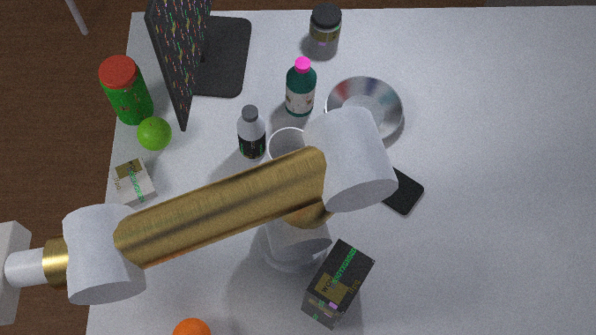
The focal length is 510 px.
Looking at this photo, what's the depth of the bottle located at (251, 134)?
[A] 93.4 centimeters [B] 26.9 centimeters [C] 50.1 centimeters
[A]
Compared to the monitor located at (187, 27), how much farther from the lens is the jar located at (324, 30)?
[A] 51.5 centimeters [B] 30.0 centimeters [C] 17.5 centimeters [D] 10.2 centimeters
[C]
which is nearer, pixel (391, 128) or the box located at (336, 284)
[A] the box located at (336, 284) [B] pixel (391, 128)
[A]
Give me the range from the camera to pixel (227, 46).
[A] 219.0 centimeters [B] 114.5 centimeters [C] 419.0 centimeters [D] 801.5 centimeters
[B]
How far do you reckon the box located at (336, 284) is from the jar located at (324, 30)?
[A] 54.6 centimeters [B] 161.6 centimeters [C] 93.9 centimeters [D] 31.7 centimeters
[A]
